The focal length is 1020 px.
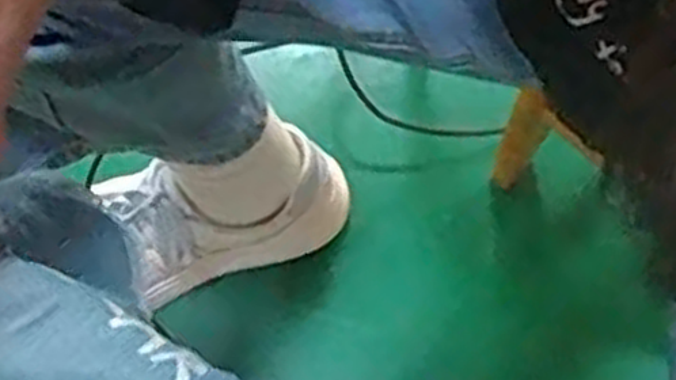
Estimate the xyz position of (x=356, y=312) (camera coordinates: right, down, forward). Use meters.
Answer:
(0.015, 0.102, 0.839)

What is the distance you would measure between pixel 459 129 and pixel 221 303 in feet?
0.805

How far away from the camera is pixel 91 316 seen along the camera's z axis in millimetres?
289

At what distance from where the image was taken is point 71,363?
0.917 ft

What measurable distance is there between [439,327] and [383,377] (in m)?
0.062

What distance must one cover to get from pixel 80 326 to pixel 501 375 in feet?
1.918

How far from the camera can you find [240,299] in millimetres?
825

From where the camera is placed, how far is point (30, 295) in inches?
11.12

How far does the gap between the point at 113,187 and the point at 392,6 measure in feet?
1.173

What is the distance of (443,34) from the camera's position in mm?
467

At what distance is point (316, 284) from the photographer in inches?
33.10

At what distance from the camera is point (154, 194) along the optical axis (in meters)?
0.733

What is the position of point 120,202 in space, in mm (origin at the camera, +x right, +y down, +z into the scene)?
(-158, 10, 741)

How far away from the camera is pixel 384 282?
847 mm

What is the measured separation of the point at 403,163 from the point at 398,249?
7.2 centimetres

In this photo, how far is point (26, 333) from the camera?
278 millimetres

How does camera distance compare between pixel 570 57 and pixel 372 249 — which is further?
pixel 372 249

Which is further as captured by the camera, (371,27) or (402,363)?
(402,363)

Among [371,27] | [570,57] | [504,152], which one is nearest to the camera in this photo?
[570,57]

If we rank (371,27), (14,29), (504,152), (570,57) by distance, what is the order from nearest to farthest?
(14,29) < (570,57) < (371,27) < (504,152)

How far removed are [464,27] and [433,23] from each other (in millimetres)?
14

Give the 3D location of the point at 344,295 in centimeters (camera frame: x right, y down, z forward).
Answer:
(0.5, 8.7, 84.1)

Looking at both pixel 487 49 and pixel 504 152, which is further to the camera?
pixel 504 152
